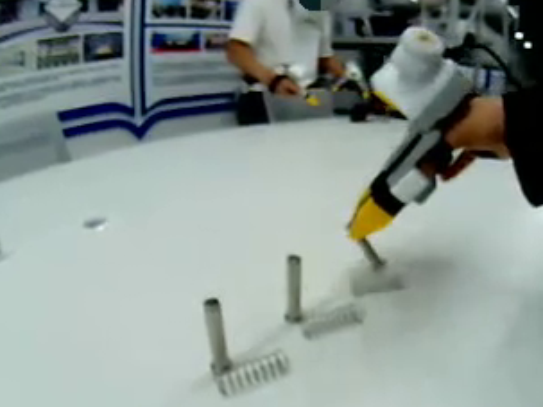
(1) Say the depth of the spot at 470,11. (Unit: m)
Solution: ~2.392 meters
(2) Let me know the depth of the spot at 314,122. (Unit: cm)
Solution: ~156.3 centimeters
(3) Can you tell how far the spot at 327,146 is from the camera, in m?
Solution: ~1.051 meters
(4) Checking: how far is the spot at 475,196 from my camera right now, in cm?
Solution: ~63.7 centimeters
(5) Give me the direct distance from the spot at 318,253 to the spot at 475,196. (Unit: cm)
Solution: ~39.7 centimeters
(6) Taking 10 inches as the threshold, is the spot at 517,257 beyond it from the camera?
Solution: yes
